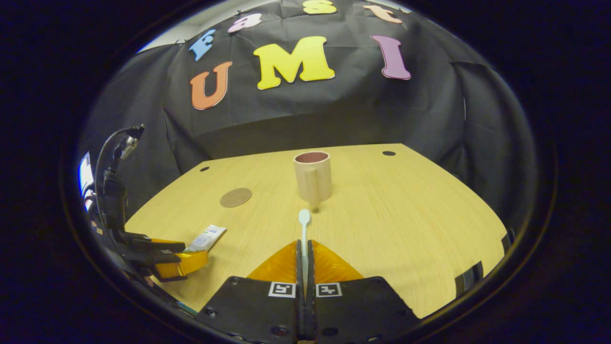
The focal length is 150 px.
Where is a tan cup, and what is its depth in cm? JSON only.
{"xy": [312, 176], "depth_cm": 27.6}
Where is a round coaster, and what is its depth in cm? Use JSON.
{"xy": [234, 198], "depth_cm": 37.1}
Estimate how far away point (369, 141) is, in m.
0.653
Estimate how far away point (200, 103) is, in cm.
61.8
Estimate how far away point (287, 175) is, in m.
0.471
